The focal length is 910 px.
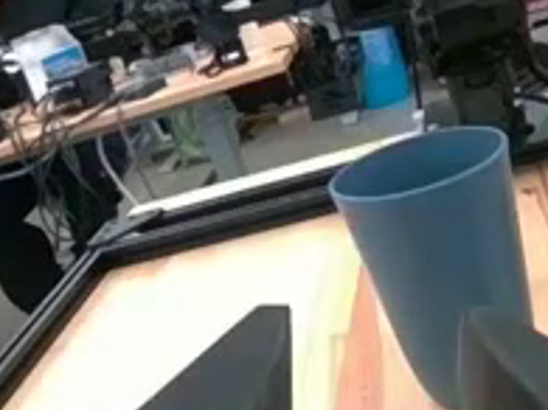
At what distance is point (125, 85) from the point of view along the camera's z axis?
2488 millimetres

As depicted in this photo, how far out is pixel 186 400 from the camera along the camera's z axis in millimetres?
80

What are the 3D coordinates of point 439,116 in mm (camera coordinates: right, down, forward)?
(141, -76, 773)

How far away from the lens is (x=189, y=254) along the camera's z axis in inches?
32.73

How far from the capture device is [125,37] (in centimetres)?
248.5

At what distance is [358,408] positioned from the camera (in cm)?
49.1

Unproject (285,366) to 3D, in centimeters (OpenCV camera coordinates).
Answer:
(0.1, 1.7, 9.6)

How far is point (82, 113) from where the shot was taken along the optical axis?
94.93 inches

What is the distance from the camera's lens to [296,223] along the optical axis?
0.81m

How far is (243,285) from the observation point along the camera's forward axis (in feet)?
2.35

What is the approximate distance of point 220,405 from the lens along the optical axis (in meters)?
0.08

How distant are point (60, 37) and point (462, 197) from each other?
2.47 meters

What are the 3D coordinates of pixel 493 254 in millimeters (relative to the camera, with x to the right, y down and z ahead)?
(101, 23, 419)
